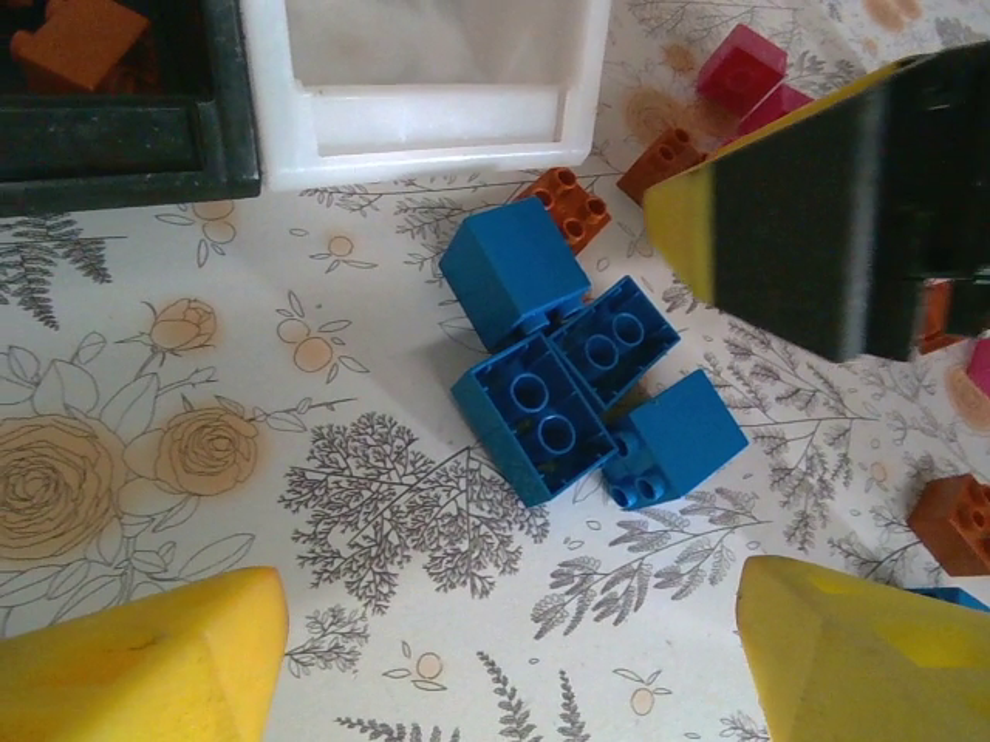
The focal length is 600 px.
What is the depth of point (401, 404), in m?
0.201
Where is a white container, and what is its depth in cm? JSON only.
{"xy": [376, 88], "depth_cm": 18.4}
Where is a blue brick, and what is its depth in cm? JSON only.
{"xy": [514, 274], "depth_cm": 19.7}
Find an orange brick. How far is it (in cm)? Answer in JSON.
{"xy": [672, 155], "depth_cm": 25.9}
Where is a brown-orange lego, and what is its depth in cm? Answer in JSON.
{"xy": [950, 517], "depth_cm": 25.2}
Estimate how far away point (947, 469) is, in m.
0.291
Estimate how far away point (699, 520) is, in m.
0.228
